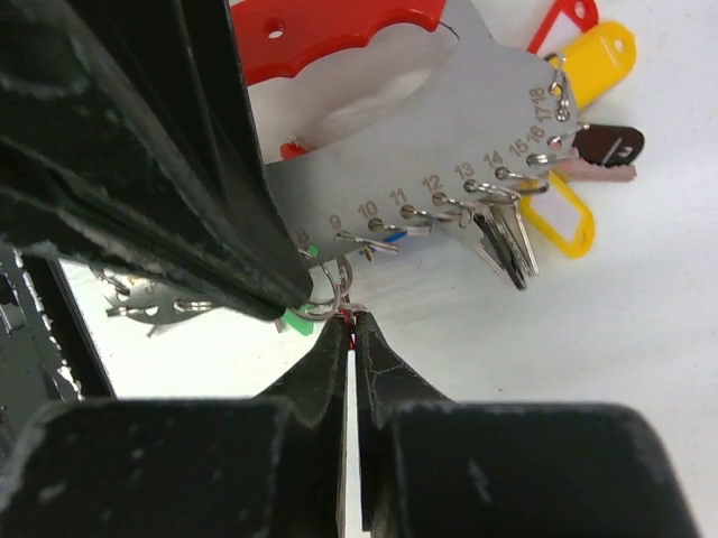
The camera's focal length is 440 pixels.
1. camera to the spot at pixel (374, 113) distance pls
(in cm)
17.3 cm
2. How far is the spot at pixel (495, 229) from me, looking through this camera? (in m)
0.172 m
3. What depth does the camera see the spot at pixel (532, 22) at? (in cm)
16.6 cm
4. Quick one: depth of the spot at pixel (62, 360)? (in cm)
19.6 cm
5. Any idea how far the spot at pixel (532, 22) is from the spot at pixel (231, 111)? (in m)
0.133 m
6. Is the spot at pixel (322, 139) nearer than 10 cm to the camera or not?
no
